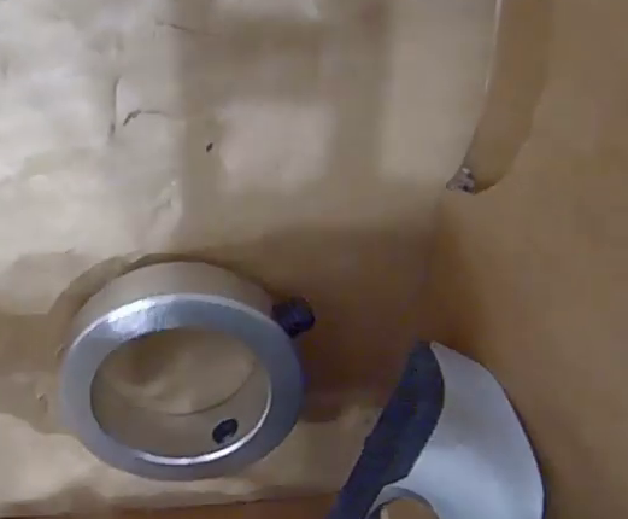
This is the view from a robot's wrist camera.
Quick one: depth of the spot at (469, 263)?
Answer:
12.9cm
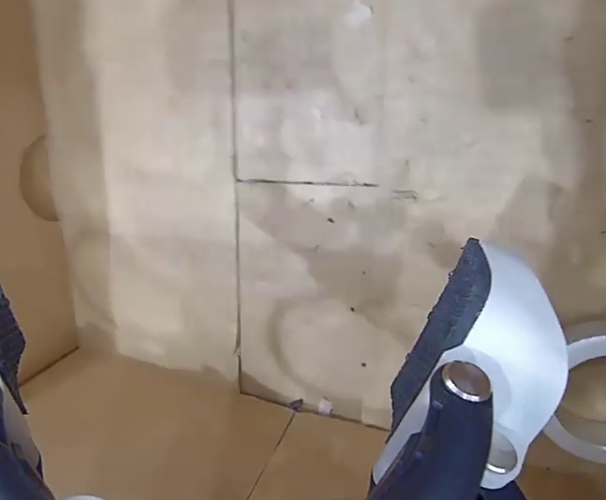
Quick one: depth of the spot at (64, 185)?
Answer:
23.3cm
